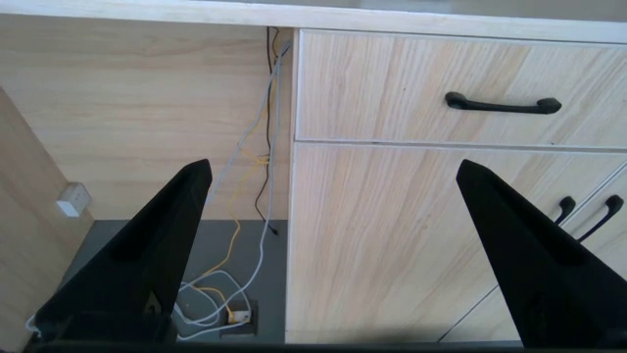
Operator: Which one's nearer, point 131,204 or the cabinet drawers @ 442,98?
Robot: The cabinet drawers @ 442,98
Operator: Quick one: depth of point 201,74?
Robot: Approximately 821 millimeters
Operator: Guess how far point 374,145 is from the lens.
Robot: Approximately 377 millimeters
